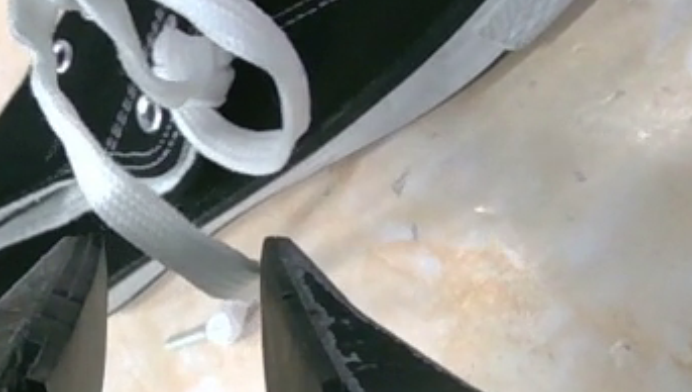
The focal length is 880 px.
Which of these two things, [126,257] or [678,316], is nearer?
[678,316]

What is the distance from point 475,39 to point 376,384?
0.10m

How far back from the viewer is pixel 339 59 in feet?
0.60

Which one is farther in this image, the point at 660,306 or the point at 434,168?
the point at 434,168

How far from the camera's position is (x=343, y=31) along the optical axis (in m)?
0.18

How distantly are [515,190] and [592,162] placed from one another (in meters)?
0.02

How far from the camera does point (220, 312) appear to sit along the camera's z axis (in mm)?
239

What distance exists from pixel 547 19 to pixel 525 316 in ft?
0.21

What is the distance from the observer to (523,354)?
0.20m

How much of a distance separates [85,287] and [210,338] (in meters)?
0.12

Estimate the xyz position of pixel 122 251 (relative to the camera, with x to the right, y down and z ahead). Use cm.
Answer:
(-5.9, 1.5, 22.6)

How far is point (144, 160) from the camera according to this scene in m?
0.20

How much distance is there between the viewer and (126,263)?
23.2 cm

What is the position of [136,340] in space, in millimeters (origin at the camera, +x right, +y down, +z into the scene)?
(-64, 44, 261)

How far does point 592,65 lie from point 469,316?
0.06 metres

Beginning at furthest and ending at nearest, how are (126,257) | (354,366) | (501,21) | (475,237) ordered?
(126,257) > (475,237) > (501,21) > (354,366)

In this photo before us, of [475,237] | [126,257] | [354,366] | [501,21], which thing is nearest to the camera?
[354,366]

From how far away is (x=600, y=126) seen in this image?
18.5 centimetres

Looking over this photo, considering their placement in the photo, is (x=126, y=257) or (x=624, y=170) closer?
(x=624, y=170)

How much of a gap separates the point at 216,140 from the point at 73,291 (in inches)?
2.57

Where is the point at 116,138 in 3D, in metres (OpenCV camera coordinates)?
(-0.055, -0.014, 0.202)

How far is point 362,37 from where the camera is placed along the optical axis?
17.9 centimetres

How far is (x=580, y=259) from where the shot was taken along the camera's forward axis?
19.0 centimetres
